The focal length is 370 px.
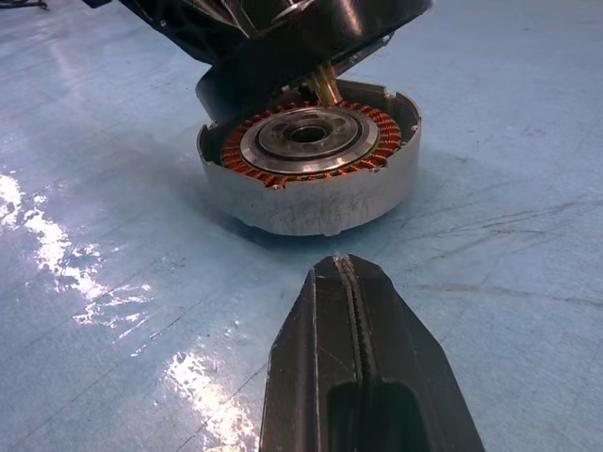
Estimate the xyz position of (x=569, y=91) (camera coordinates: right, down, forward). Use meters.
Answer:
(0.170, -0.084, 0.230)

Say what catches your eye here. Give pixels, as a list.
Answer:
- motor housing [311, 173]

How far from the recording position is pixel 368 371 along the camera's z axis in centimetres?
6.2

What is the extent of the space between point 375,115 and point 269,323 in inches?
4.26

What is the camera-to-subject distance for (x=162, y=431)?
4.29 inches

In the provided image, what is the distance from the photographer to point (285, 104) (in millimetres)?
197

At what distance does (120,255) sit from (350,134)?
0.376 ft

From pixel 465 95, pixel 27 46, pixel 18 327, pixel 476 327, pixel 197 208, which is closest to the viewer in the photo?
pixel 476 327

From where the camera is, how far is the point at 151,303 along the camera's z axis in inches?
5.66

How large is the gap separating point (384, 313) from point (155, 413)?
0.269 ft

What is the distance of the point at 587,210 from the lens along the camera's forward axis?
0.504 feet

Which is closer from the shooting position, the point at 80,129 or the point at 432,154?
the point at 432,154

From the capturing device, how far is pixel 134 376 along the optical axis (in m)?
0.122

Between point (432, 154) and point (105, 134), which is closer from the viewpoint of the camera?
point (432, 154)

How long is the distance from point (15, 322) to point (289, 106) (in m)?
0.153

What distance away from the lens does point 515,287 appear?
5.16 inches

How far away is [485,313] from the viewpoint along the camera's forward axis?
125 millimetres

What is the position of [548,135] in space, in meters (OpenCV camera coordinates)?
(0.135, -0.049, 0.197)
